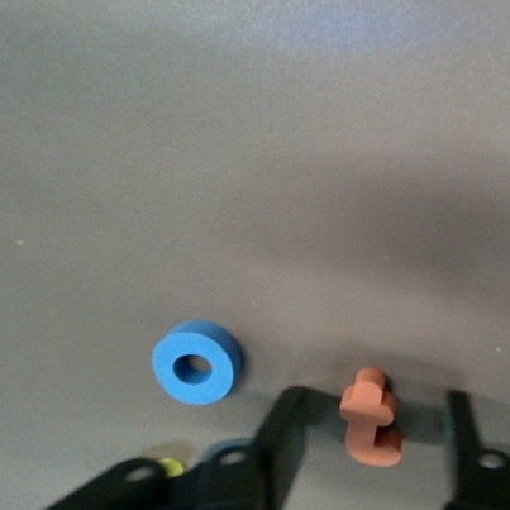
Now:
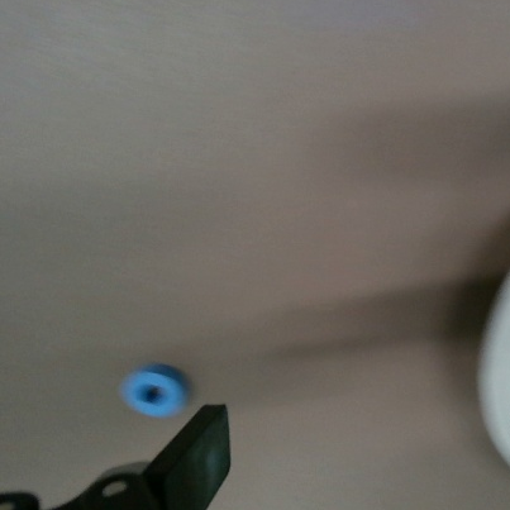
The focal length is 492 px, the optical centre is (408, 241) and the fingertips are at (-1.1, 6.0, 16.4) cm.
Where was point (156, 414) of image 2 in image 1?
[187, 399]
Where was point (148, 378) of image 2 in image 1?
[195, 342]
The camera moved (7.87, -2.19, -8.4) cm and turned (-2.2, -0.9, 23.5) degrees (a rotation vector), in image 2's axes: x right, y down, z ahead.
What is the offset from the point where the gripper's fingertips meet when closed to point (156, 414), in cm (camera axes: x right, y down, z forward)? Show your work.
Same point in image 1: (187, 399)
Lens distortion: small
With the camera's turn undone = (187, 399) rotated by (2.2, 0.9, -23.5) degrees = (275, 450)
Shift in x = 275 - 156 = 119 px
Pixels from centre = 275 - 408 = -133 px
Depth = (focal length * move right - pixels from centre * move ahead) / shift = (492 * 7.87 - (-133) * (-8.4)) / 119 = (3872.04 - 1117.2) / 119 = 2754.84 / 119 = 23.1 cm
Right of the camera ≈ -12.0 cm
Down from the camera ≈ 8.2 cm
From the fingertips = (right, down, depth) - fingertips = (-12.0, 8.2, 23.1) - (-1.1, 6.0, 16.4) = (-10.9, 2.2, 6.7) cm
If I closed now, would that point be between the fingertips? no
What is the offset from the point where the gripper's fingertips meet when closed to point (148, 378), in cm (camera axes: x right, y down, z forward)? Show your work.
Same point in image 1: (195, 342)
Lens distortion: small
With the camera's turn undone = (195, 342) rotated by (2.2, 0.9, -23.5) degrees = (259, 396)
Shift in x = 259 - 148 = 111 px
Pixels from centre = 259 - 408 = -149 px
Depth = (focal length * move right - pixels from centre * move ahead) / shift = (492 * 7.87 - (-149) * (-8.4)) / 111 = (3872.04 - 1251.6) / 111 = 2620.44 / 111 = 23.6 cm
Right of the camera ≈ -12.6 cm
Down from the camera ≈ 6.7 cm
From the fingertips = (right, down, depth) - fingertips = (-12.6, 6.7, 23.6) - (-1.1, 6.0, 16.4) = (-11.5, 0.7, 7.2) cm
If I closed now, would that point be between the fingertips? no
